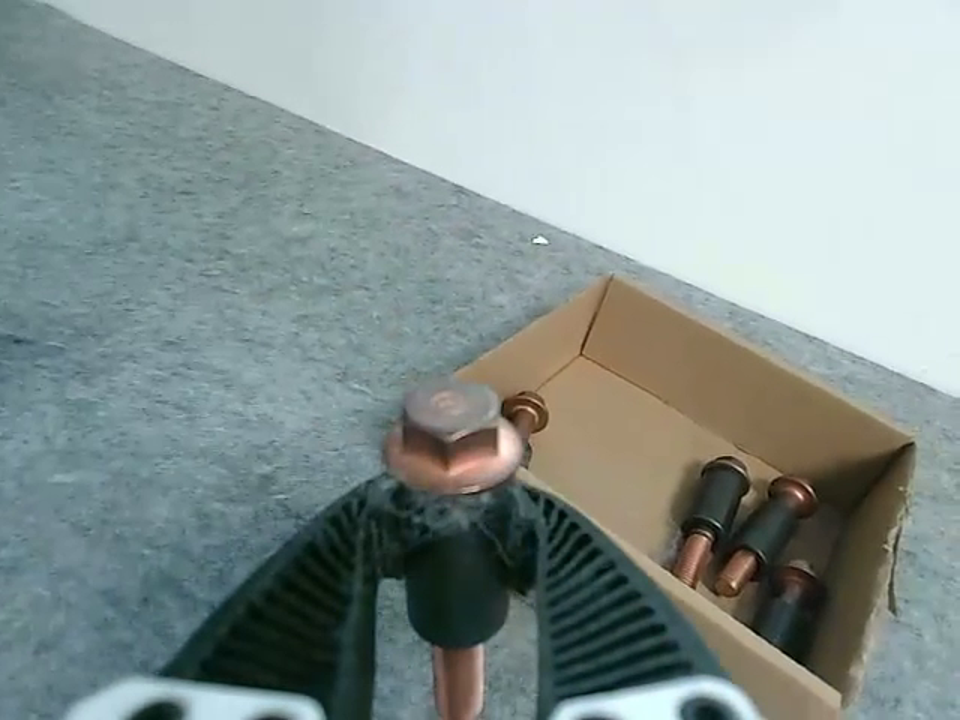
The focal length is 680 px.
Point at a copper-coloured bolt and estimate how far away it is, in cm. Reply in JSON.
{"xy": [768, 528], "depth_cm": 27.0}
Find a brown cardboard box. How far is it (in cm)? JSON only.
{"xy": [654, 393], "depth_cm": 34.7}
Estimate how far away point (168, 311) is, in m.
0.319
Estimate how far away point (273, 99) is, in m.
0.548
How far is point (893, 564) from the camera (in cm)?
22.7
